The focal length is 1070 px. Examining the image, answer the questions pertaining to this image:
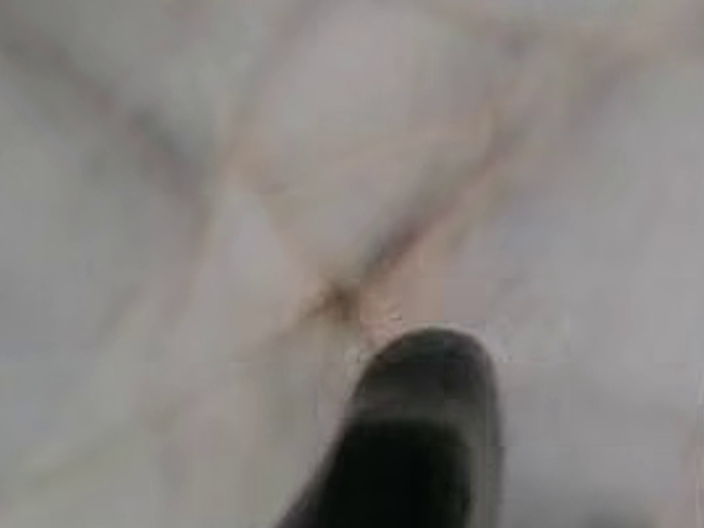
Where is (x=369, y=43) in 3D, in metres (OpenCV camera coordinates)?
(0.014, -0.159, 0.784)

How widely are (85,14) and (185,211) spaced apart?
194 millimetres

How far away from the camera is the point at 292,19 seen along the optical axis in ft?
2.672

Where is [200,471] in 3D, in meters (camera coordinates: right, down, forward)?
(-0.104, 0.147, 0.757)

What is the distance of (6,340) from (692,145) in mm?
532

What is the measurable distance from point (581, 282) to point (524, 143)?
106 mm

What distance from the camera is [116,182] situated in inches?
33.11

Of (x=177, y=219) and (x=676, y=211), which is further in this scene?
(x=177, y=219)

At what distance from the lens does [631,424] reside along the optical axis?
0.631 m

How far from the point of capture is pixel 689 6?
691 millimetres

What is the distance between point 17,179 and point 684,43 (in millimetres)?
521

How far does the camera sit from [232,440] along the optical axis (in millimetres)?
750

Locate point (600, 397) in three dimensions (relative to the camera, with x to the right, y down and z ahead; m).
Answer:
(0.154, 0.084, 0.642)

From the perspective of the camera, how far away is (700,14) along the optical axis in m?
0.687

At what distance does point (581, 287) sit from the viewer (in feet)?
2.174

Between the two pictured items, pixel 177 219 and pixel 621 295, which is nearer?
pixel 621 295

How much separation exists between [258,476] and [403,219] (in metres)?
0.202

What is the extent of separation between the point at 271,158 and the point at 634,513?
0.364 meters

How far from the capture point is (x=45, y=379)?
830 millimetres

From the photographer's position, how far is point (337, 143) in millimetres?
772
